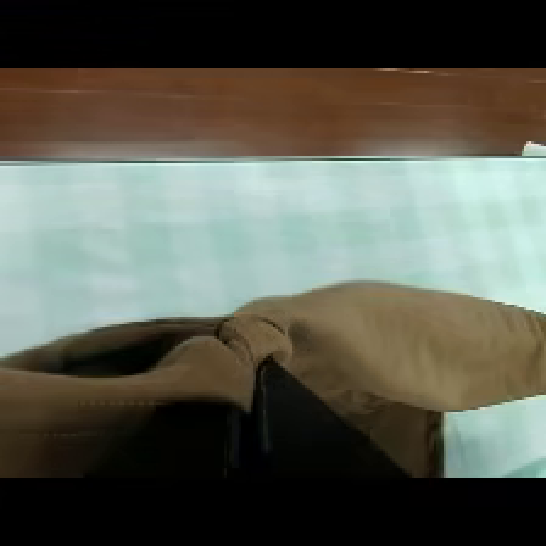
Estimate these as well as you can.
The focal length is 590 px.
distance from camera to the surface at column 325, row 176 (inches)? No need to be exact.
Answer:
24 in
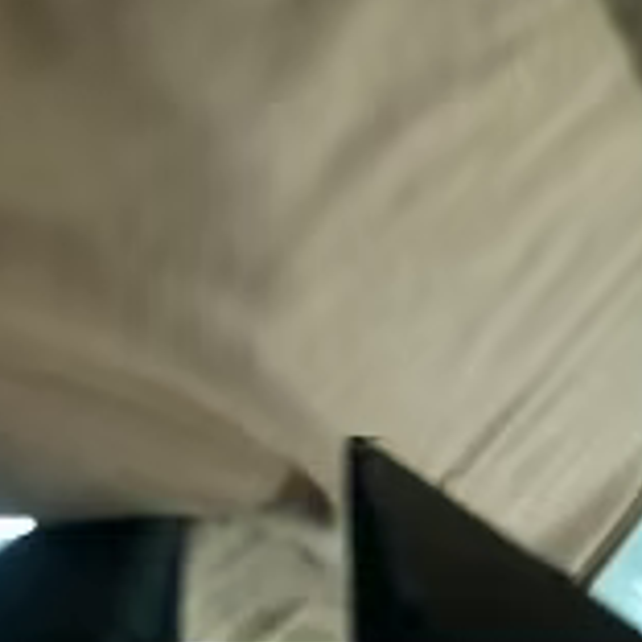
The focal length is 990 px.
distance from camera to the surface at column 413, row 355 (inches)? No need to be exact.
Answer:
9 in
